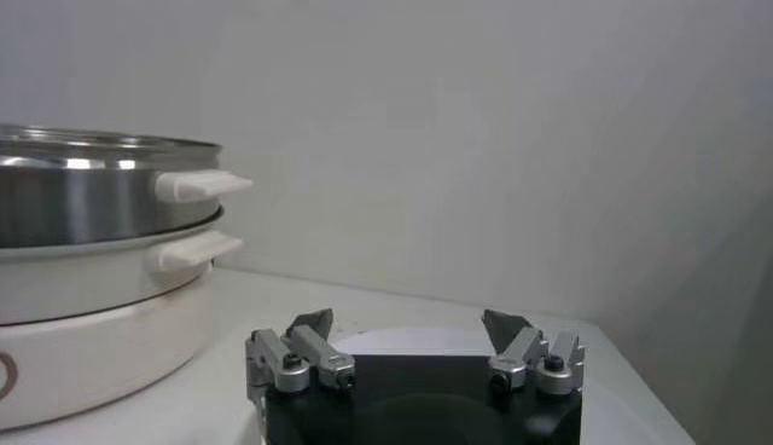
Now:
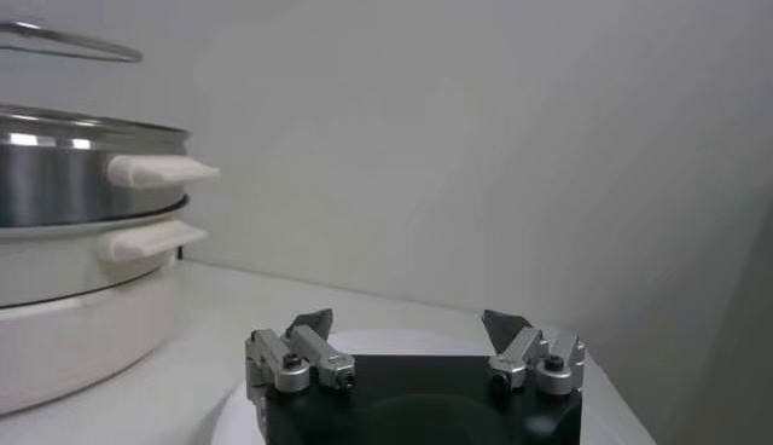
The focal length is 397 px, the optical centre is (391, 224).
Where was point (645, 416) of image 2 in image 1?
[674, 407]
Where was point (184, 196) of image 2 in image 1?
[219, 207]
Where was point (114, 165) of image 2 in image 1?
[160, 182]
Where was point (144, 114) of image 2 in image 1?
[170, 126]
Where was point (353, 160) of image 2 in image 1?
[373, 163]
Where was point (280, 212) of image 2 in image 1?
[305, 216]
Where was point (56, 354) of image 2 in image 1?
[113, 361]
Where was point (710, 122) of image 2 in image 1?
[733, 111]
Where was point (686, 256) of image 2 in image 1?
[711, 247]
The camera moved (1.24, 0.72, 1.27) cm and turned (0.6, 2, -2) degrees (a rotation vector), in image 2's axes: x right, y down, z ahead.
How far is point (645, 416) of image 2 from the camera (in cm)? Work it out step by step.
Same point in image 1: (674, 407)
Lens distortion: small
With the camera's turn undone = (674, 407) rotated by (-0.6, -2, 2) degrees = (648, 417)
Disparity in x = 648 − 645 = 3 px, too small to triangulate
Depth by eye ≈ 61.6 cm
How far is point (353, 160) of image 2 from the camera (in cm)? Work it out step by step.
Same point in image 1: (373, 163)
Lens distortion: small
With the camera's turn undone = (373, 163) rotated by (-0.6, -2, 2) degrees = (361, 166)
Disparity in x = 361 − 353 = 8 px, too small to triangulate
Depth by eye ≈ 61.0 cm
